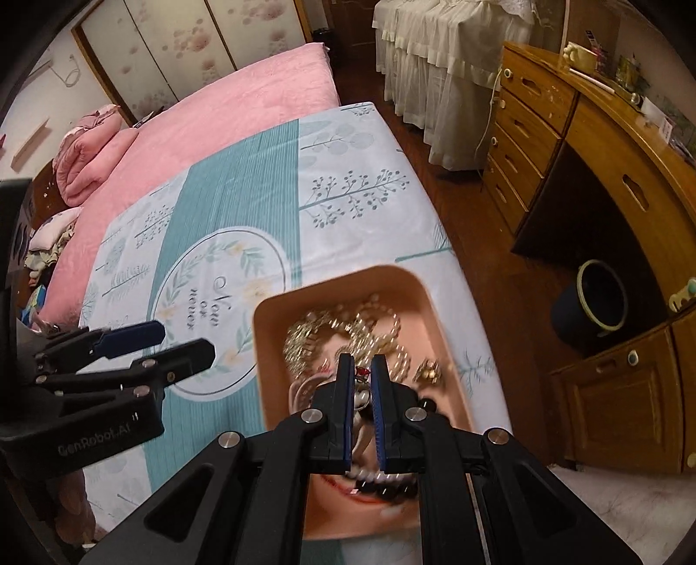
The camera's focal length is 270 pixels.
<question>How far is the pink bed located at (226, 113) from where the picture was taken? Answer in centimetres. Round it.</question>
<answer>79 cm</answer>
<question>Which of the spot at (376, 87) and the spot at (547, 140) is at the greater distance from the camera?</question>
<answer>The spot at (376, 87)</answer>
<question>The spot at (486, 316) and the spot at (192, 368): which one is nearer to the camera?</question>
<answer>The spot at (192, 368)</answer>
<question>From the camera's point of view, is the spot at (316, 494) more than 7 cm away? Reply YES or NO.</question>
<answer>YES</answer>
<question>the depth at the spot at (474, 290)? Answer in centimetres. Round it.</question>
<answer>91 cm</answer>
<question>Tell me the distance between the pink bed located at (226, 113) and the spot at (316, 494). Answer in centimetres. Round it.</question>
<answer>121 cm</answer>
